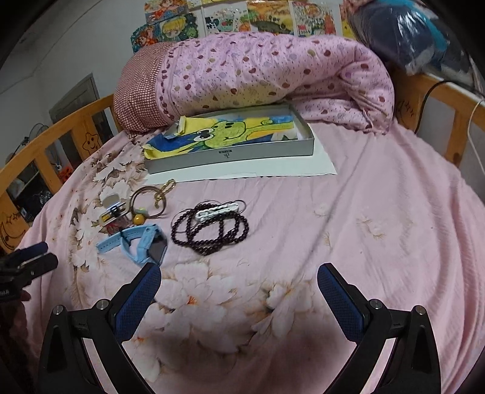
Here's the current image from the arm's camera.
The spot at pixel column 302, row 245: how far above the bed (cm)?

0 centimetres

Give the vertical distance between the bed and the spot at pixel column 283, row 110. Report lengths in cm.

3 centimetres

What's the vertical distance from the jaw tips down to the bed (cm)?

6 centimetres

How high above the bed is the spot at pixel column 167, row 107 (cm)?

11 centimetres

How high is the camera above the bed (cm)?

17 centimetres

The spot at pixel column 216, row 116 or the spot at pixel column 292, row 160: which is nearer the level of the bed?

the spot at pixel column 292, row 160

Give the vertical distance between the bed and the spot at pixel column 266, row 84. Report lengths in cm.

12 centimetres

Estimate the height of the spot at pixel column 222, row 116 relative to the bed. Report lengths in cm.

3 centimetres

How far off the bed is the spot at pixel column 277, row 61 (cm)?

18 centimetres

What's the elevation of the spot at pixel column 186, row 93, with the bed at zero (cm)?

13 centimetres

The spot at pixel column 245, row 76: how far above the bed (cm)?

15 centimetres

